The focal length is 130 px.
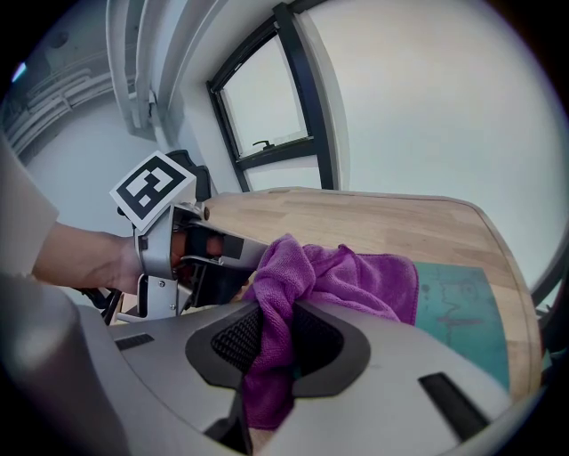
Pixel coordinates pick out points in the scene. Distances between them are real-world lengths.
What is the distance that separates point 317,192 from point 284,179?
25.19 inches

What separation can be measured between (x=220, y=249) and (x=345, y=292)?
0.365ft

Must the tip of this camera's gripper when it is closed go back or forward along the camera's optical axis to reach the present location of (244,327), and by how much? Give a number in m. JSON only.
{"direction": "back", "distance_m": 0.038}

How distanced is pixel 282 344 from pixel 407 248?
0.214m

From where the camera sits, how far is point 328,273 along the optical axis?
0.350ft

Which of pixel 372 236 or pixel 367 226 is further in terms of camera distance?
pixel 367 226

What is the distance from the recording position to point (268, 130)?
85.1 centimetres

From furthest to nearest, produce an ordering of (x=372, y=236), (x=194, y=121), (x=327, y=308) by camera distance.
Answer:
(x=194, y=121), (x=372, y=236), (x=327, y=308)

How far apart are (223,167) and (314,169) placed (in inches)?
34.74

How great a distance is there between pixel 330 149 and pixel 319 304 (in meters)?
0.746

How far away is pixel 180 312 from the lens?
99 mm

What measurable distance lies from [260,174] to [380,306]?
123.0 cm

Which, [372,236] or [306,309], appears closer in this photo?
[306,309]

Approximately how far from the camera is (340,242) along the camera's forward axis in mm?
216

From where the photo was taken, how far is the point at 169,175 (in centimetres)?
8.8

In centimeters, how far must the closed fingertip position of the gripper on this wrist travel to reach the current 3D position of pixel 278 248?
4.0

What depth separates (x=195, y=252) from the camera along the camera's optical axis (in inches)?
4.11

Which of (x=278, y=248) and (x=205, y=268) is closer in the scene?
(x=278, y=248)

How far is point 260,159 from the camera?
3.333ft

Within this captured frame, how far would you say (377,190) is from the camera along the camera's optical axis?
640mm

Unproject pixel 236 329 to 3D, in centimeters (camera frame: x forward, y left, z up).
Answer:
(6.2, 2.6, -5.3)

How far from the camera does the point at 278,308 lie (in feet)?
0.276

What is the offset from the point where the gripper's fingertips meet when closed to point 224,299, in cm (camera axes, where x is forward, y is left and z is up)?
(4.5, 6.7, -3.1)

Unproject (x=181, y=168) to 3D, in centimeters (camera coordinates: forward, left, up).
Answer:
(9.5, 8.9, 5.6)

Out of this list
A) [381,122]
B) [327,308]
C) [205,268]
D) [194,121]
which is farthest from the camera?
[194,121]

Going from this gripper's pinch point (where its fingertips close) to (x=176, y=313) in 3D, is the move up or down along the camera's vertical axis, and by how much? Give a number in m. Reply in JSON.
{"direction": "down", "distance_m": 0.019}

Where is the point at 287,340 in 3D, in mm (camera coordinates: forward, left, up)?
(80, -3, -76)
